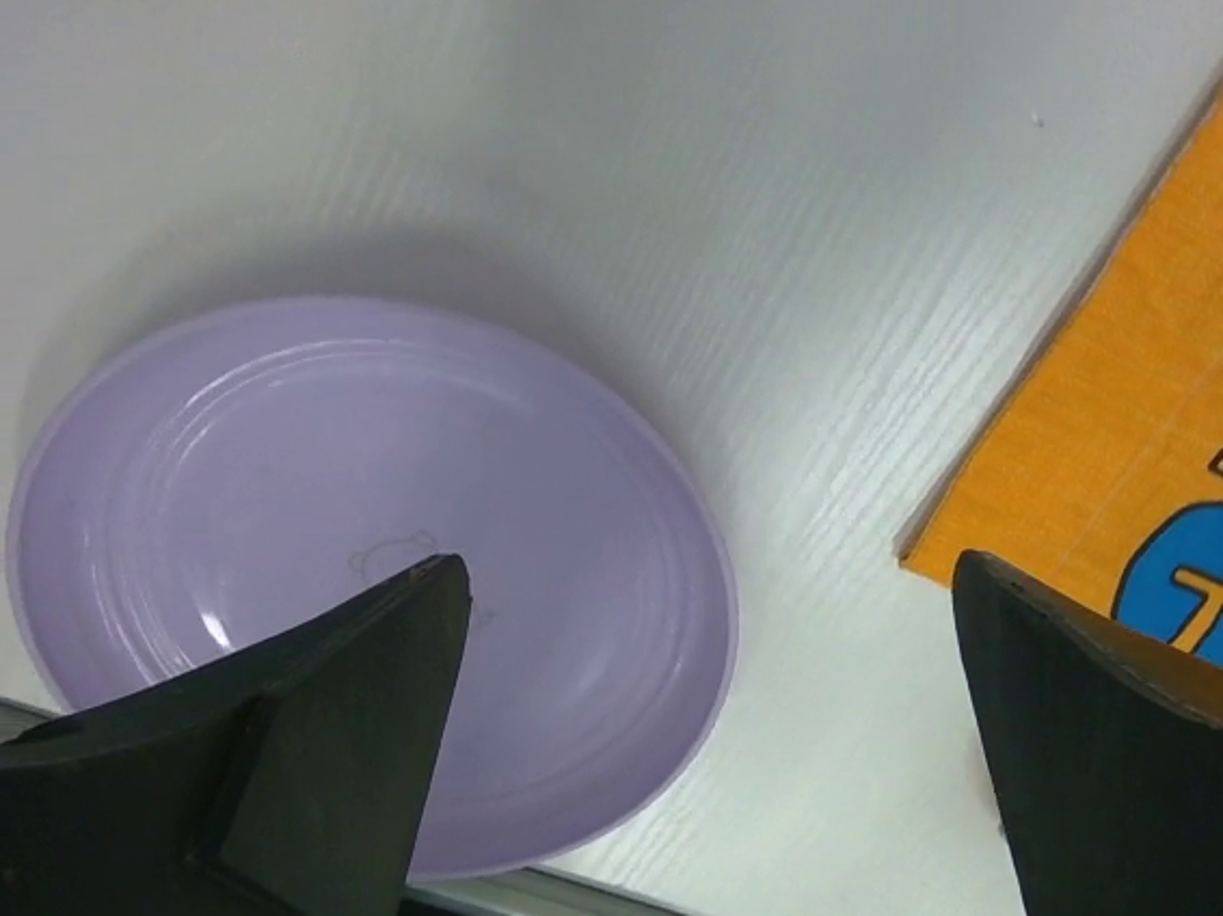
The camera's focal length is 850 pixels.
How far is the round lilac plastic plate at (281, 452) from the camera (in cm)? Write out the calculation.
Actual size ≈ 19.7 cm
Opposite edges: (63, 406), (710, 727)
Size in the image = √((710 − 63)² + (727 − 406)²) = 722 px
Distance from the camera = focal length × actual size / size in the image = 850 × 19.7 / 722 = 23.2 cm
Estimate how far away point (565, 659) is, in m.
0.278
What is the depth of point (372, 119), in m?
0.204
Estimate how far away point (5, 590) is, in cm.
25.5
